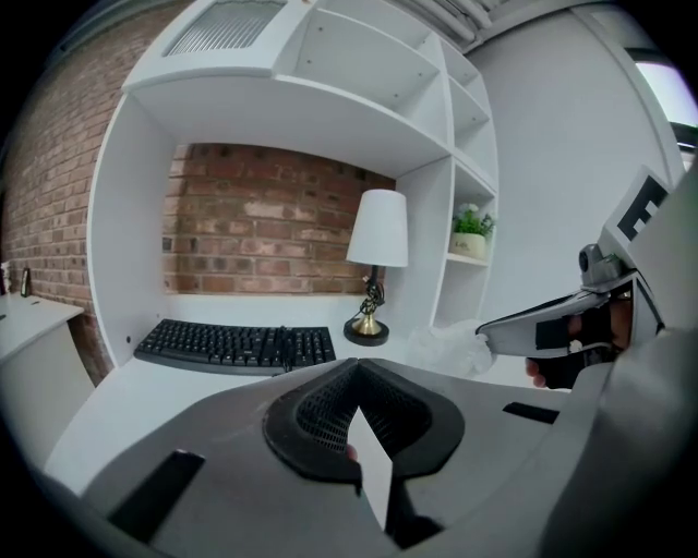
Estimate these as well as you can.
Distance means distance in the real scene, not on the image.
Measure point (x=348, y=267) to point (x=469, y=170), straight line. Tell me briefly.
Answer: Straight-line distance, point (x=348, y=267) to point (x=469, y=170): 48.5 centimeters.
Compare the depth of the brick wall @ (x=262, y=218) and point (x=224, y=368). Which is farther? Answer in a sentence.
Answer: Of the two, the brick wall @ (x=262, y=218) and point (x=224, y=368), the farther is the brick wall @ (x=262, y=218).
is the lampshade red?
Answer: no, the lampshade is white
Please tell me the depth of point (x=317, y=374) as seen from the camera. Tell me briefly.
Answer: The image puts point (x=317, y=374) at a depth of 8.2 centimeters.
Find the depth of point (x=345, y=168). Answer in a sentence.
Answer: Seen from the camera, point (x=345, y=168) lies at a depth of 50.7 centimeters.
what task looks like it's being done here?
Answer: a gripper seems to be handling a thin white item, maybe a card, at a desk, though the exact goal isn't clear.
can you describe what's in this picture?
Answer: a fisheye view from a gripper shows a white desk with shelves, a black keyboard, a table lamp and a small potted plant, with brick behind it.
